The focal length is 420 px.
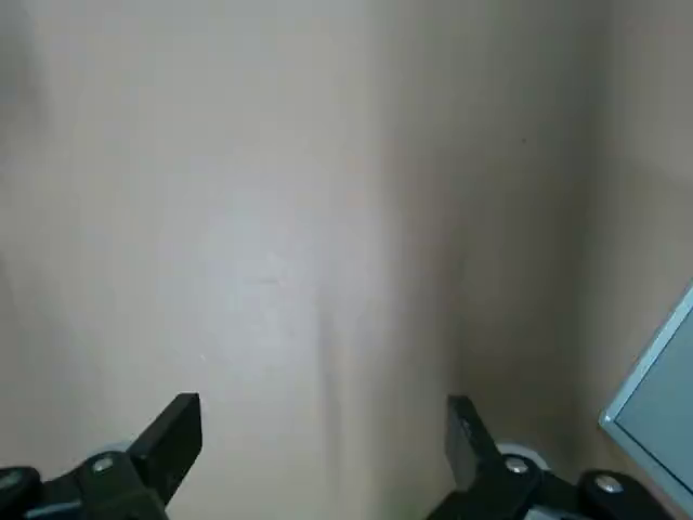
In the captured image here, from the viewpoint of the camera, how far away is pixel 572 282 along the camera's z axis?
553mm

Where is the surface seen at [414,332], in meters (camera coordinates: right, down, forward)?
(0.089, 0.089, 0.568)

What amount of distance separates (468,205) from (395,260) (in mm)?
114

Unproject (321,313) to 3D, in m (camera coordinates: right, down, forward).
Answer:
(-0.036, 0.063, 0.560)

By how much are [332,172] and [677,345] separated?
501mm

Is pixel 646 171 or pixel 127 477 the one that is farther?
pixel 646 171

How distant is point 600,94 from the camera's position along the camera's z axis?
0.50 m

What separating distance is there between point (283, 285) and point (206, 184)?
0.520 feet

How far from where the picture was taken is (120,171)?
1.687 ft

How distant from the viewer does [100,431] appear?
0.60 metres

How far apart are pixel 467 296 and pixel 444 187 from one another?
0.15 metres

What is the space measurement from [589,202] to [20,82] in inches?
27.73

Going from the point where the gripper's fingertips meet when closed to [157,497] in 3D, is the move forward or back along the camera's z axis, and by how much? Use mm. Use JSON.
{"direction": "back", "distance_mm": 42}

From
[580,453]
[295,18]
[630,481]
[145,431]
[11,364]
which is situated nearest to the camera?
[630,481]

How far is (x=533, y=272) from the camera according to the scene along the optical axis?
550 millimetres

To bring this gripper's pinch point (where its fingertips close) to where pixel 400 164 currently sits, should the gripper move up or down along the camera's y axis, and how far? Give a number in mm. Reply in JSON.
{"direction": "up", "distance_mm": 176}

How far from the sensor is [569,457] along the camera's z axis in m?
0.62

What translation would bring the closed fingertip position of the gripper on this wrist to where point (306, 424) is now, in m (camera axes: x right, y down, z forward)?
(-0.051, 0.175, 0.444)

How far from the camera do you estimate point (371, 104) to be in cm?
49.8

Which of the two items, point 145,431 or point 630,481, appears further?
point 145,431

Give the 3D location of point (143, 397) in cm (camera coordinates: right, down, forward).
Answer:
(-28.9, 18.5, 58.8)

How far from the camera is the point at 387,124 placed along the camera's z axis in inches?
19.84

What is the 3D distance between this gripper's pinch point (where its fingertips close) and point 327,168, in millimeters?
398

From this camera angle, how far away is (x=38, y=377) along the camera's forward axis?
1.900 ft

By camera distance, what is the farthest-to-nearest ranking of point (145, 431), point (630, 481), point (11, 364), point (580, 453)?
point (580, 453) > point (11, 364) > point (145, 431) > point (630, 481)

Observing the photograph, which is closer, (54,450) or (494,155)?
(494,155)

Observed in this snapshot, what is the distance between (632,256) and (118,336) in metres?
0.69
